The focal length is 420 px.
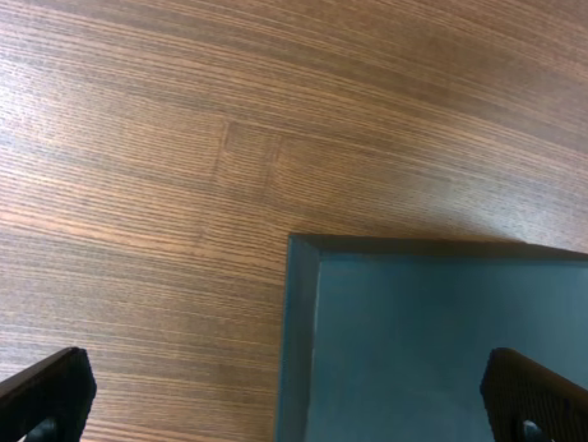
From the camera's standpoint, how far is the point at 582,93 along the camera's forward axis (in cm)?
32.7

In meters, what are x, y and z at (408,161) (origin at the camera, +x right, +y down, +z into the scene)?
(0.084, -0.043, 0.304)

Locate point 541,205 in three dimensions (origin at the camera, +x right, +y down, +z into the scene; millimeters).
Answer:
(198, -13, 330)

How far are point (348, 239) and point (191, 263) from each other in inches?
4.21

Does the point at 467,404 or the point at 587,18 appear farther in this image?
the point at 587,18

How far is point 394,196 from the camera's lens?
0.305m

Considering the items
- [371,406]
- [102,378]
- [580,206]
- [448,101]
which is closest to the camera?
[371,406]

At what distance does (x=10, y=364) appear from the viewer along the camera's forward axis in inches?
10.44

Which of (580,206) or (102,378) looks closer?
(102,378)

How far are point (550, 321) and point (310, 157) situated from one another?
0.181 meters

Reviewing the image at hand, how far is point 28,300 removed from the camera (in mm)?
263

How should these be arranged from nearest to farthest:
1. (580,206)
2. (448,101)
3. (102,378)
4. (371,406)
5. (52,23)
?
(371,406), (52,23), (102,378), (448,101), (580,206)

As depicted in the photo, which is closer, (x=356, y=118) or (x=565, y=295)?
(x=565, y=295)

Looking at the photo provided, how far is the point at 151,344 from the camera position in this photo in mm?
281

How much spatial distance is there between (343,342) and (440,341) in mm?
57

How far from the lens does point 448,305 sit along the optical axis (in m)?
0.230

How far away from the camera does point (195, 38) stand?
0.267 metres

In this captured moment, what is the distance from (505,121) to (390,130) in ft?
0.311

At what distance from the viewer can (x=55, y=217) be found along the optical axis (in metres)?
0.262

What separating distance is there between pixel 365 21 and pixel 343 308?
0.199 m

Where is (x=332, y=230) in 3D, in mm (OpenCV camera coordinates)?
(27, 7, 298)

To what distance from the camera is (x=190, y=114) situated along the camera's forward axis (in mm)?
271
